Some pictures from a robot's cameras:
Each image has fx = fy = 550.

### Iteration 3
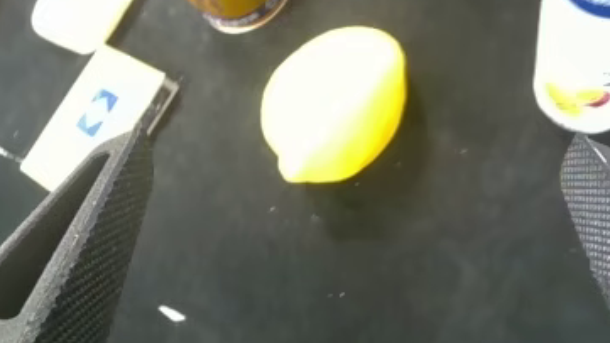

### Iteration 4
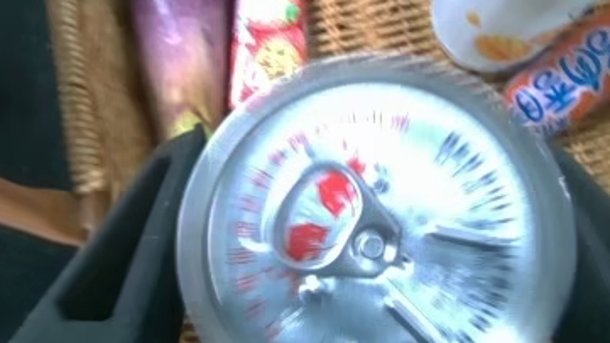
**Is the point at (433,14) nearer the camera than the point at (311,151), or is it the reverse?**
the point at (311,151)

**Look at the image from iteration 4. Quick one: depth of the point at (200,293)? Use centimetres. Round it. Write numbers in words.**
eight centimetres

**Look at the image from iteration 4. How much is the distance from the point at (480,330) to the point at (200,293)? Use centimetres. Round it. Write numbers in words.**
four centimetres

